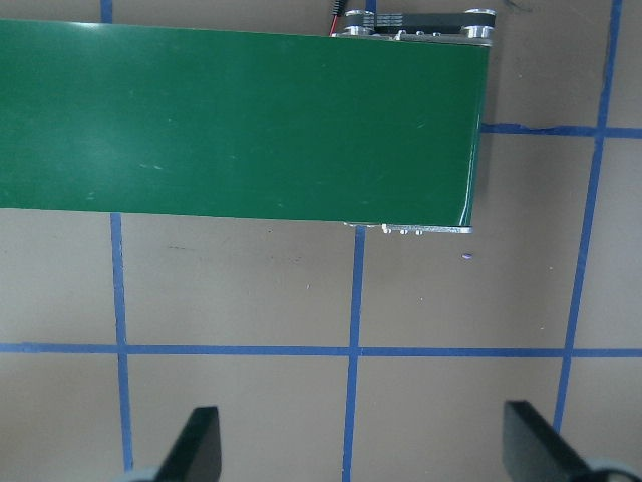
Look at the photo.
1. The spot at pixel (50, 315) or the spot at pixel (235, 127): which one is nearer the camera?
spot at pixel (235, 127)
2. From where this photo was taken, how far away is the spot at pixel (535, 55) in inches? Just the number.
17.7
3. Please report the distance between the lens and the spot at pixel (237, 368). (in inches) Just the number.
19.7
